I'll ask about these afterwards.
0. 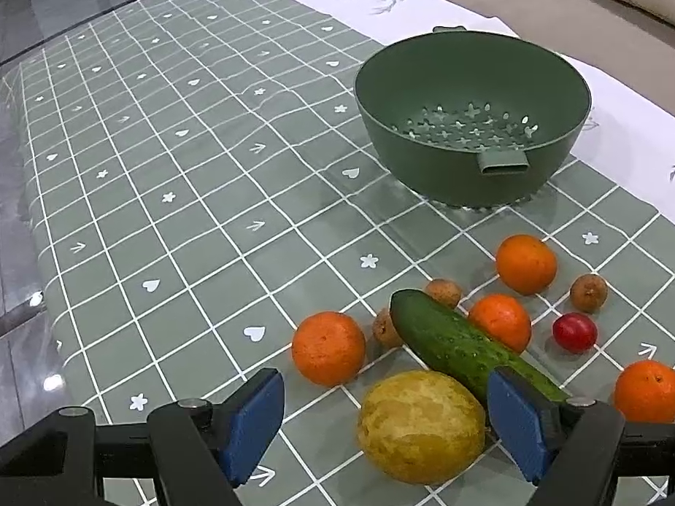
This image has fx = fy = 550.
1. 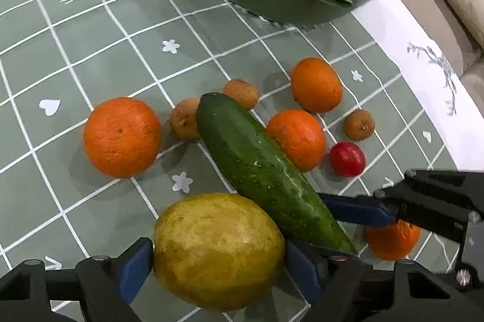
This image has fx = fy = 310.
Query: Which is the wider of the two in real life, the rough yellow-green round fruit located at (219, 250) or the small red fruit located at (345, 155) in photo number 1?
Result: The rough yellow-green round fruit.
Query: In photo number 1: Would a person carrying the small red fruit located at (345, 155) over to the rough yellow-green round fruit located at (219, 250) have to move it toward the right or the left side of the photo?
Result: Left.
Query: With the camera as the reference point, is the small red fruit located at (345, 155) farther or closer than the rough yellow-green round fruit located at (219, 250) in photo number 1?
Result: Farther.
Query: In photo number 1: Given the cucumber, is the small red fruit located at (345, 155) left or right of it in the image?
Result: Right.
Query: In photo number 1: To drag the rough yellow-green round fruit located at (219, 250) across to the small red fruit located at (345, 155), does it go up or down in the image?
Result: Up.
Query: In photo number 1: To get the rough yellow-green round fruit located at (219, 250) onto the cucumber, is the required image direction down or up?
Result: Up.
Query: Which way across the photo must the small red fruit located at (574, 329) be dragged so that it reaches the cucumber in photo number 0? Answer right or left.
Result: Left.
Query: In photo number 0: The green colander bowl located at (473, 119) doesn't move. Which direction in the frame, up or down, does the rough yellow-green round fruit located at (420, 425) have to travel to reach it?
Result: Up.
